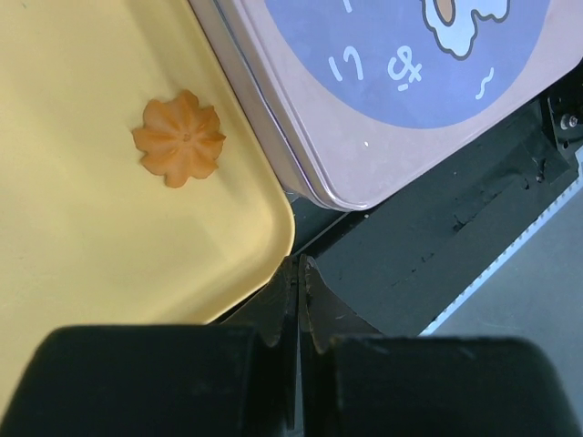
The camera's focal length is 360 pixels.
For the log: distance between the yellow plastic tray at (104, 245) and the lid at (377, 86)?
It's about 0.146 m.
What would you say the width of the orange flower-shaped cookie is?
Looks like 0.039 m.
